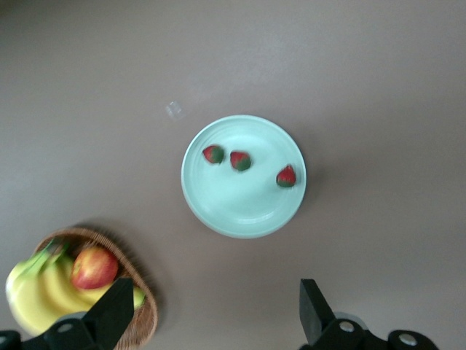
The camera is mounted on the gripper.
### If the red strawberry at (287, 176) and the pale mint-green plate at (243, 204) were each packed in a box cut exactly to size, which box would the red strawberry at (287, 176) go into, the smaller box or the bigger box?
The smaller box.

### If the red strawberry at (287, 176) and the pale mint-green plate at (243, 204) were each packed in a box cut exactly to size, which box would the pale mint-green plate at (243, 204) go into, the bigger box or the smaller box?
The bigger box.

